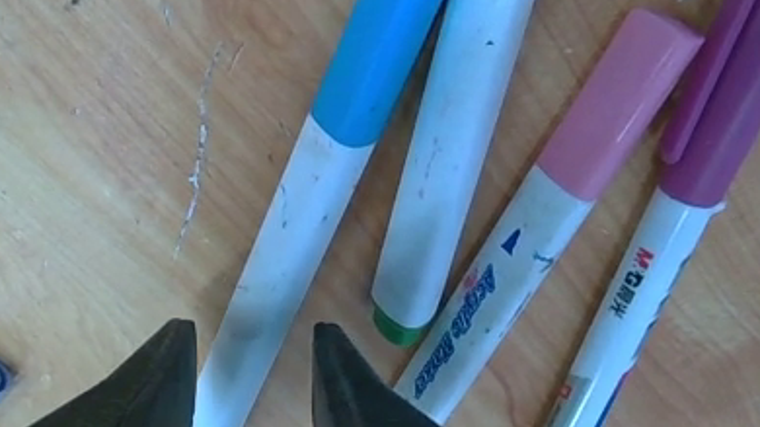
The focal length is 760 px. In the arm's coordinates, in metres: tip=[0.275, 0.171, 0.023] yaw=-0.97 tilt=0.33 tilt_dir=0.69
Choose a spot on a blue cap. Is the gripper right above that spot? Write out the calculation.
Blue cap: at (379, 45)
Going straight down, the gripper lands at: (252, 337)
Offset right in the picture ≈ 0.020 m
Offset up in the picture ≈ 0.060 m
Picture right, in the arm's axes = (cos(yaw), sin(yaw)) = (cos(-0.97), sin(-0.97)) = (0.565, -0.825)
Picture up, in the arm's axes = (-sin(yaw), cos(yaw)) = (0.825, 0.565)
Move = offset right * picture right + offset up * picture up = 0.020 * (0.565, -0.825) + 0.060 * (0.825, 0.565) = (0.061, 0.017) m
New position = tip + move = (0.275, 0.171) + (0.061, 0.017) = (0.336, 0.188) m
Length of the move = sqrt(0.061^2 + 0.017^2) = 0.063 m
Lined up (within 0.02 m)? 0.063 >= 0.02, so no
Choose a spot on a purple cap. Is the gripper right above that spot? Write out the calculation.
Purple cap: at (753, 73)
Going straight down, the gripper lands at: (252, 337)
Offset right in the picture ≈ 0.078 m
Offset up in the picture ≈ 0.057 m
Picture right, in the arm's axes = (cos(yaw), sin(yaw)) = (cos(-0.97), sin(-0.97)) = (0.565, -0.825)
Picture up, in the arm's axes = (-sin(yaw), cos(yaw)) = (0.825, 0.565)
Move = offset right * picture right + offset up * picture up = 0.078 * (0.565, -0.825) + 0.057 * (0.825, 0.565) = (0.091, -0.032) m
New position = tip + move = (0.275, 0.171) + (0.091, -0.032) = (0.366, 0.139) m
Length of the move = sqrt(0.091^2 + (-0.032)^2) = 0.096 m
Lined up (within 0.02 m)? 0.096 >= 0.02, so no
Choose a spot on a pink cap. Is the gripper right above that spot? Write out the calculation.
Pink cap: at (616, 104)
Going straight down, the gripper lands at: (252, 337)
Offset right in the picture ≈ 0.059 m
Offset up in the picture ≈ 0.051 m
Picture right, in the arm's axes = (cos(yaw), sin(yaw)) = (cos(-0.97), sin(-0.97)) = (0.565, -0.825)
Picture up, in the arm's axes = (-sin(yaw), cos(yaw)) = (0.825, 0.565)
Move = offset right * picture right + offset up * picture up = 0.059 * (0.565, -0.825) + 0.051 * (0.825, 0.565) = (0.075, -0.020) m
New position = tip + move = (0.275, 0.171) + (0.075, -0.020) = (0.350, 0.151) m
Length of the move = sqrt(0.075^2 + (-0.020)^2) = 0.078 m
Lined up (within 0.02 m)? 0.078 >= 0.02, so no
